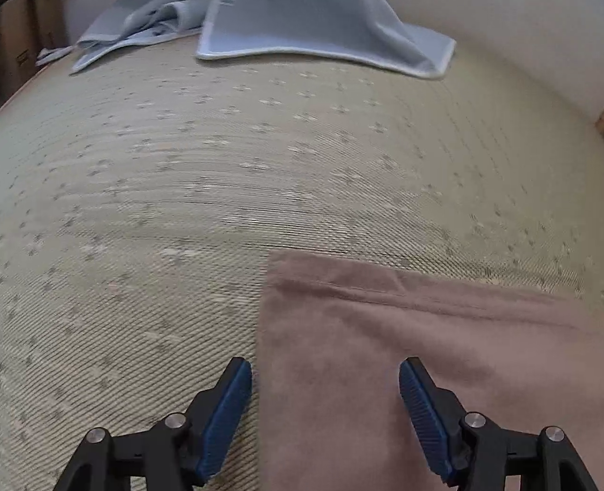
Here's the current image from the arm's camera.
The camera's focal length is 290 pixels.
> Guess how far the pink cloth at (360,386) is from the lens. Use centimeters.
11.5
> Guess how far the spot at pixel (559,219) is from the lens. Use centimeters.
20.4
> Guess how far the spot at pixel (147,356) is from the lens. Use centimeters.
11.4
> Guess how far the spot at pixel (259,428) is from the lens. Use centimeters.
10.3
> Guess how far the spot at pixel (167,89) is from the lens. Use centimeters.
23.3
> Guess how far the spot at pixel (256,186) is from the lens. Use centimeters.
17.0
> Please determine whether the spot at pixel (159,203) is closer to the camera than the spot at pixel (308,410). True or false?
False
